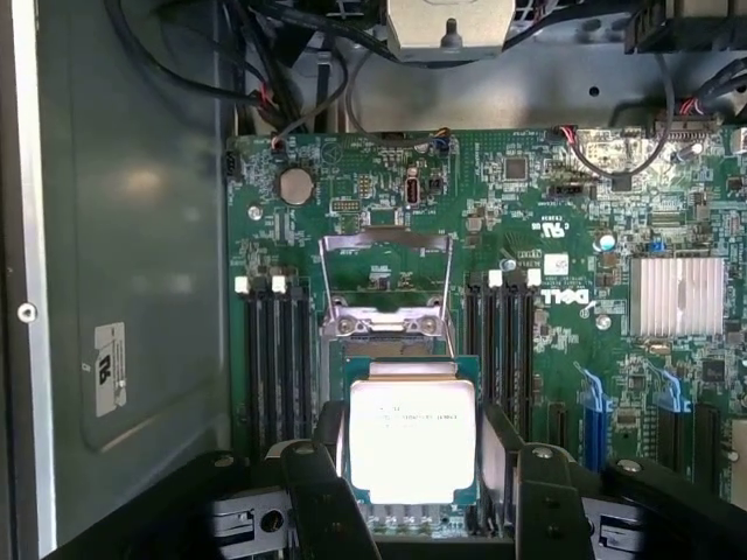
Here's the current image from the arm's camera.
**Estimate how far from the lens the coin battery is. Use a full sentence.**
The coin battery sits 25.3 cm from the camera.

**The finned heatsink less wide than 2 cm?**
No

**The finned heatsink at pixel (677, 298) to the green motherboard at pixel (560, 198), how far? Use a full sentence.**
The segment joining the finned heatsink and the green motherboard has a length of 8.0 cm.

